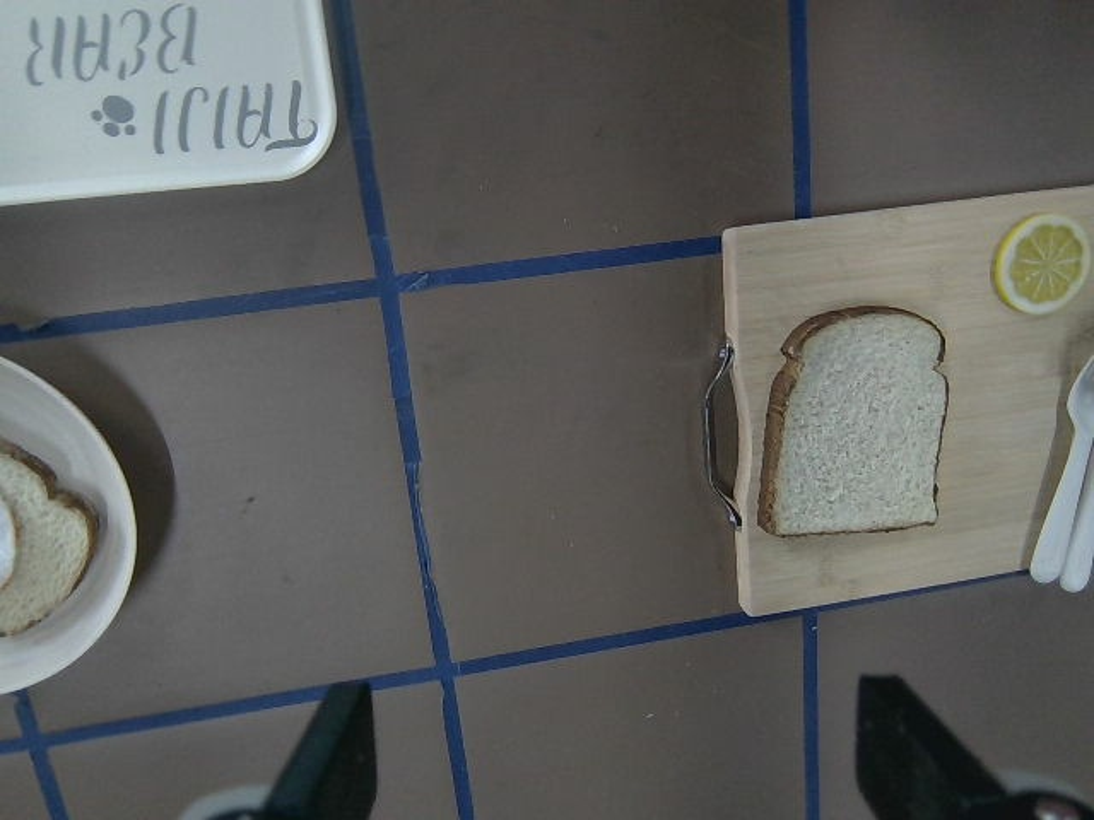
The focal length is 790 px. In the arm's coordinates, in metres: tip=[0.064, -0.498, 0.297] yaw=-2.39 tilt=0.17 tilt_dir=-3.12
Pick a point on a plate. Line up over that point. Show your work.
Plate: pixel (43, 422)
Going straight down, the gripper lands at: (507, 407)
Error right in the picture ≈ -0.244 m
Error up in the picture ≈ 0.004 m
Picture right, in the arm's axes = (cos(yaw), sin(yaw)) = (cos(-2.39), sin(-2.39)) = (-0.731, -0.683)
Picture up, in the arm's axes = (-sin(yaw), cos(yaw)) = (0.683, -0.731)
Move = error right × picture right + error up × picture up = -0.244 × (-0.731, -0.683) + 0.004 × (0.683, -0.731) = (0.181, 0.164) m
Goal = tip + move = (0.064, -0.498) + (0.181, 0.164) = (0.245, -0.334) m
Length of the move = √(0.181² + 0.164²) = 0.244 m
Lined up already (within 0.02 m)? 0.244 ≥ 0.02, so no
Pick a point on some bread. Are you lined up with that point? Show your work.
Bread: pixel (860, 392)
Going straight down, the gripper lands at: (507, 407)
Error right in the picture ≈ 0.201 m
Error up in the picture ≈ 0.007 m
Picture right, in the arm's axes = (cos(yaw), sin(yaw)) = (cos(-2.39), sin(-2.39)) = (-0.731, -0.683)
Picture up, in the arm's axes = (-sin(yaw), cos(yaw)) = (0.683, -0.731)
Move = error right × picture right + error up × picture up = 0.201 × (-0.731, -0.683) + 0.007 × (0.683, -0.731) = (-0.142, -0.142) m
Goal = tip + move = (0.064, -0.498) + (-0.142, -0.142) = (-0.078, -0.640) m
Length of the move = √((-0.142)² + (-0.142)²) = 0.201 m
Lined up (within 0.02 m)? 0.201 ≥ 0.02, so no
